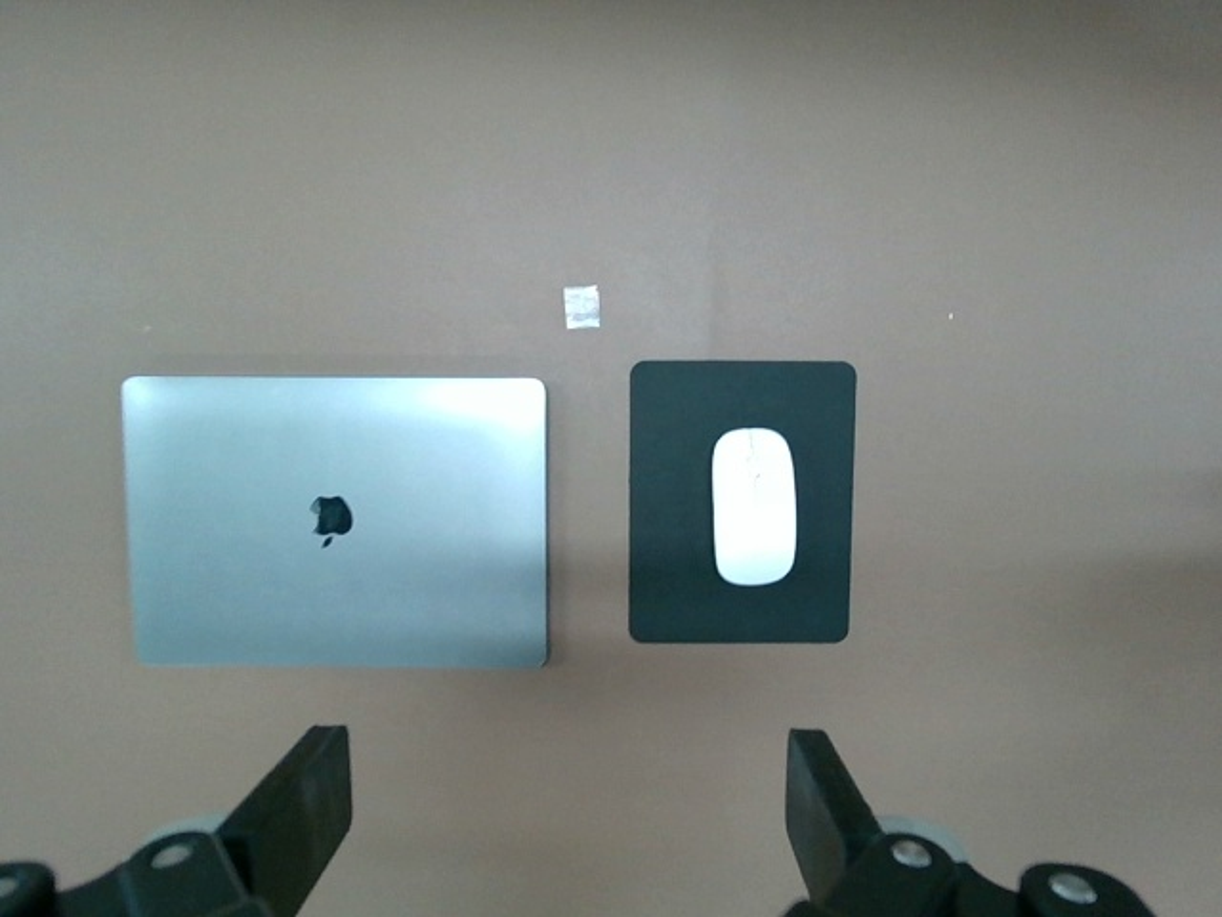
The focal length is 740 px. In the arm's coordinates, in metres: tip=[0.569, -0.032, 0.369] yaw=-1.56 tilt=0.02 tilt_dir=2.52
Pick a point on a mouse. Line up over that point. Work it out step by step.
Mouse: at (753, 459)
Going straight down, the gripper lands at: (609, 499)
Offset right in the image ≈ 0.104 m
Offset up in the image ≈ 0.027 m
Image right, in the arm's axes = (cos(yaw), sin(yaw)) = (cos(-1.56), sin(-1.56)) = (0.011, -1.000)
Image up, in the arm's axes = (-sin(yaw), cos(yaw)) = (1.000, 0.011)
Move = offset right × image right + offset up × image up = 0.104 × (0.011, -1.000) + 0.027 × (1.000, 0.011) = (0.028, -0.104) m
New position = tip + move = (0.569, -0.032) + (0.028, -0.104) = (0.597, -0.136) m
Length of the move = √(0.028² + (-0.104)²) = 0.108 m
Lined up already (within 0.02 m)? 0.108 ≥ 0.02, so no
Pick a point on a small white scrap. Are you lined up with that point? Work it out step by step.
Small white scrap: at (583, 314)
Going straight down, the gripper lands at: (609, 499)
Offset right in the image ≈ -0.016 m
Offset up in the image ≈ 0.133 m
Image right, in the arm's axes = (cos(yaw), sin(yaw)) = (cos(-1.56), sin(-1.56)) = (0.011, -1.000)
Image up, in the arm's axes = (-sin(yaw), cos(yaw)) = (1.000, 0.011)
Move = offset right × image right + offset up × image up = -0.016 × (0.011, -1.000) + 0.133 × (1.000, 0.011) = (0.133, 0.017) m
New position = tip + move = (0.569, -0.032) + (0.133, 0.017) = (0.702, -0.015) m
Length of the move = √(0.133² + 0.017²) = 0.134 m
Lined up (within 0.02 m)? 0.134 ≥ 0.02, so no
